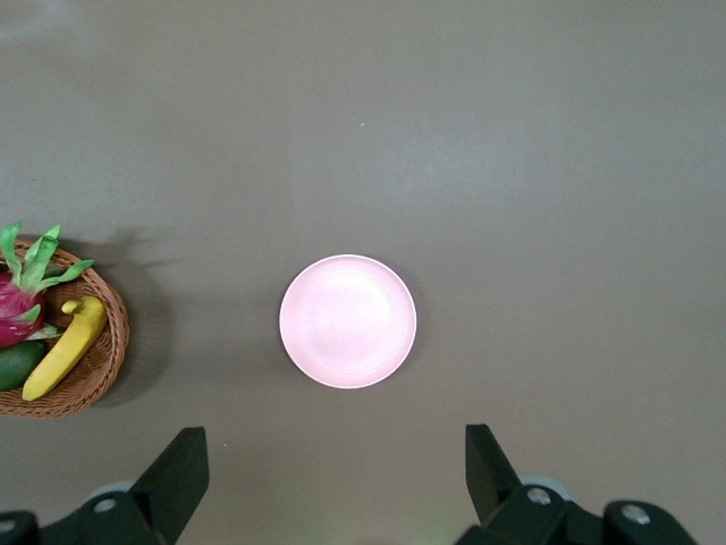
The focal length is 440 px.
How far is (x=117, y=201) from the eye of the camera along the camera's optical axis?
25.20 inches

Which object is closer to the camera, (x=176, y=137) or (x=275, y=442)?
(x=176, y=137)

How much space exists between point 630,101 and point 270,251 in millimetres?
561

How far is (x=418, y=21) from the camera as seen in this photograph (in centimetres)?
61.0

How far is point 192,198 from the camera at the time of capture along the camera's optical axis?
64.0cm

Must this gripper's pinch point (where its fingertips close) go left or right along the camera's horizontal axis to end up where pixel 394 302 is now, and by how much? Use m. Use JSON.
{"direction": "right", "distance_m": 0.053}

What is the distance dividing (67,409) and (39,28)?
0.536 metres

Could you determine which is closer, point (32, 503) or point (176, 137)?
point (176, 137)

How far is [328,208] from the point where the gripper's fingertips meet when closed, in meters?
0.504

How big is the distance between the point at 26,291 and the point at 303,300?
1.173ft

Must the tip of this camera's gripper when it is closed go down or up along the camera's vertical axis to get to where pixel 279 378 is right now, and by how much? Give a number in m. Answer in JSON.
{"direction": "down", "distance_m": 0.100}

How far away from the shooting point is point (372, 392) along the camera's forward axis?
26.54 inches

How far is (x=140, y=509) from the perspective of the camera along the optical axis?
11.0 cm

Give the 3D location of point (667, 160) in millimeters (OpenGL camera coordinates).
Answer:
(438, 165, -631)

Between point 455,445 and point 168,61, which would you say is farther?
point 455,445

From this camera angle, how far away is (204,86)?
0.621m

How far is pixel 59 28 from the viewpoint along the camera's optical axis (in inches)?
24.11

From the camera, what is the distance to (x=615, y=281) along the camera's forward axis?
2.141 feet

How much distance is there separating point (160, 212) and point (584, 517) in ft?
2.170

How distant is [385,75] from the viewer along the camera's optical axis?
0.619m

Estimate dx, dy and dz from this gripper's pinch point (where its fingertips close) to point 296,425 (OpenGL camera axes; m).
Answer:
(-0.096, -0.175, -0.517)

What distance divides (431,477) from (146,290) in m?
0.526

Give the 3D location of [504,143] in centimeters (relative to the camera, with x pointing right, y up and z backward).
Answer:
(19.9, 18.8, -62.9)

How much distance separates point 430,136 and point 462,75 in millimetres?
96

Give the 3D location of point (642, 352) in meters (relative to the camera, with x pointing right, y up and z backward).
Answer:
(0.424, -0.120, -0.666)
